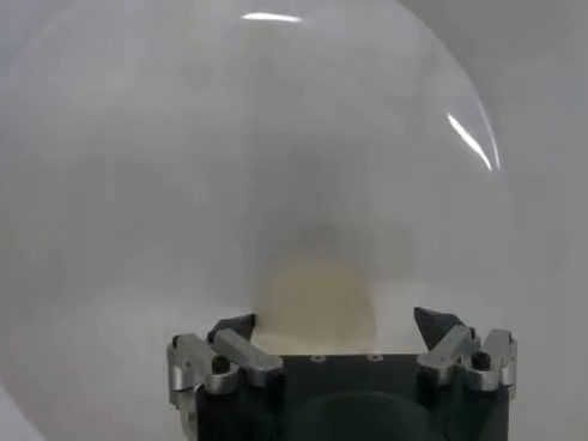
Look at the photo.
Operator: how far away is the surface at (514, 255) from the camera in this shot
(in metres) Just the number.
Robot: 0.293
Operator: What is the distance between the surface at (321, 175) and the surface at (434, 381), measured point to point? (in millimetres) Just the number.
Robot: 142
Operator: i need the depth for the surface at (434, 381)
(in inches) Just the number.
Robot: 5.7
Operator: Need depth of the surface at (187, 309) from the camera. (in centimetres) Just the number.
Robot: 23.0
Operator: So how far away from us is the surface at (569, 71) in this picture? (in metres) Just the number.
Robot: 0.305
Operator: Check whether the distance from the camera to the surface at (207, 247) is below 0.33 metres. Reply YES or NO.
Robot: YES
